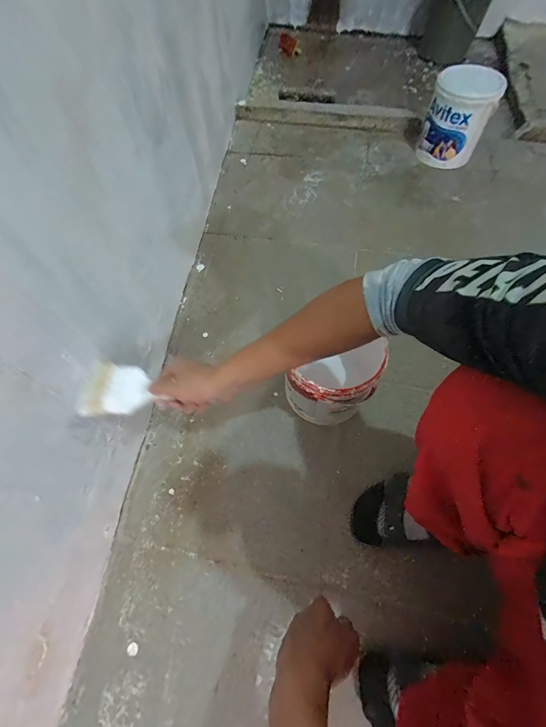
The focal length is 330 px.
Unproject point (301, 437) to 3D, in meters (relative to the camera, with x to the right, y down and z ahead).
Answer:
(0.059, 0.153, 0.674)

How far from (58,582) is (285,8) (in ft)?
7.739

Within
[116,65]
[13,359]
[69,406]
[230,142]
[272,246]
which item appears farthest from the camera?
[230,142]

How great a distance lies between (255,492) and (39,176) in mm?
579

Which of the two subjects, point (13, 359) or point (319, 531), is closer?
point (13, 359)

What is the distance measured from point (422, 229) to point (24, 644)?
1.261m

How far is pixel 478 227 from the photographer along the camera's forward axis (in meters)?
1.001

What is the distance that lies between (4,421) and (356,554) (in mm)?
563

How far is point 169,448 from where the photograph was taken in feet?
2.207

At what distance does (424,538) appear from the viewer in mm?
529

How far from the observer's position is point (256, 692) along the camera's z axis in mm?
491

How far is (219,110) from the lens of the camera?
103.2 cm

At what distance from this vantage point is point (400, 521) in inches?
21.58

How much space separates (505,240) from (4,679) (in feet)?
4.807

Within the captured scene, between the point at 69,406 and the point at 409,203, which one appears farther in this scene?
the point at 409,203

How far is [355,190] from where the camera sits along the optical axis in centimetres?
100.4

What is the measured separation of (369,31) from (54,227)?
2096 millimetres

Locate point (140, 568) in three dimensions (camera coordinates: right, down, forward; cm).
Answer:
(-23.3, 36.3, 57.5)

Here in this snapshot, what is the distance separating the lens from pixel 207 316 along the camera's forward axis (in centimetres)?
81.8

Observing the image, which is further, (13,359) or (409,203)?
(409,203)

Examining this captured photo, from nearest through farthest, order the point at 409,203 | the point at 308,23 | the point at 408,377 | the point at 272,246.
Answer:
the point at 408,377
the point at 272,246
the point at 409,203
the point at 308,23

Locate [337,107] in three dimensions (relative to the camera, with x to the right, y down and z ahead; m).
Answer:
(0.225, -0.888, 1.130)

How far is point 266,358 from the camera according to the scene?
16.73 inches
